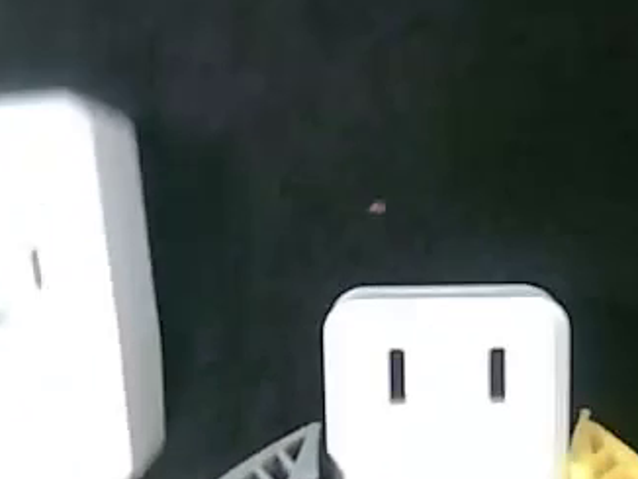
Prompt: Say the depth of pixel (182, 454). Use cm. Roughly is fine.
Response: around 14 cm

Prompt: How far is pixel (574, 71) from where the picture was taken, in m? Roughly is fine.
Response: around 0.13 m

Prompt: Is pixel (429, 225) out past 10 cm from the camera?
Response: yes

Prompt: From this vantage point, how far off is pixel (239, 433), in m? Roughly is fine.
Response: around 0.14 m

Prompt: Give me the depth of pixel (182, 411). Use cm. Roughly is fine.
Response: around 14 cm

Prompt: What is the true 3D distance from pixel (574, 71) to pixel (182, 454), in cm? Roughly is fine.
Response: around 8 cm

